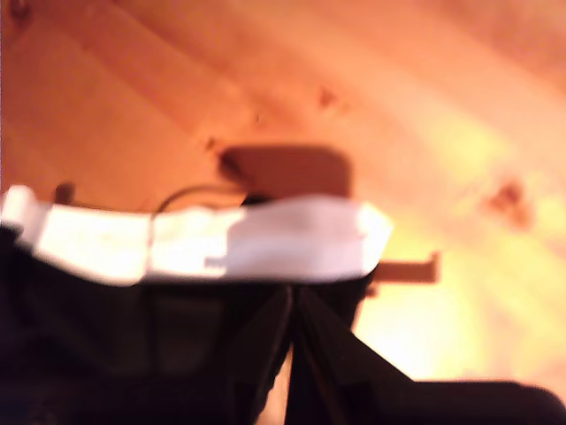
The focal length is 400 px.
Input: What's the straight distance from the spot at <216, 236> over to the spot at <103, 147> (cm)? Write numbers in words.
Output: Fourteen centimetres
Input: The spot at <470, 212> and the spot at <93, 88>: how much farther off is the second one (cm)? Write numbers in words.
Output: Six centimetres
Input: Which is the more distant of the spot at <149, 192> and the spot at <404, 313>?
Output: The spot at <149, 192>
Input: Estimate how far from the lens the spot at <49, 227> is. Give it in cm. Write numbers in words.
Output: Twenty-nine centimetres
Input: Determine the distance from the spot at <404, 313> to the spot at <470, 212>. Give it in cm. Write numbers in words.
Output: Nine centimetres
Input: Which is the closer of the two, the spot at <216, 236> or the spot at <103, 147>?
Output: The spot at <216, 236>
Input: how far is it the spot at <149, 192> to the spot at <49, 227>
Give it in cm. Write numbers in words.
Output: Seven centimetres
